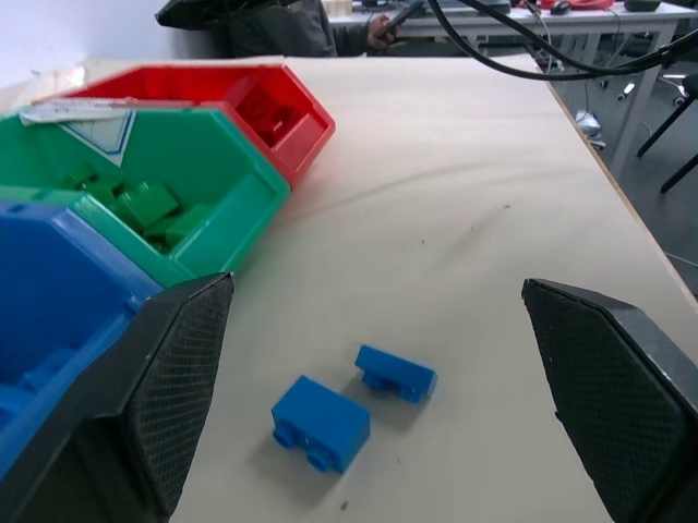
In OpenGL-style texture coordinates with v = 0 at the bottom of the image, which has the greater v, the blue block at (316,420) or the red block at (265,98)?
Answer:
the red block
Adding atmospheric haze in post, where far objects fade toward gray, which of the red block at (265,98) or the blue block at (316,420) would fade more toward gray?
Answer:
the red block
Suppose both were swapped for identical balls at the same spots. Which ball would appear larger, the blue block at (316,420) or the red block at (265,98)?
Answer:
the blue block
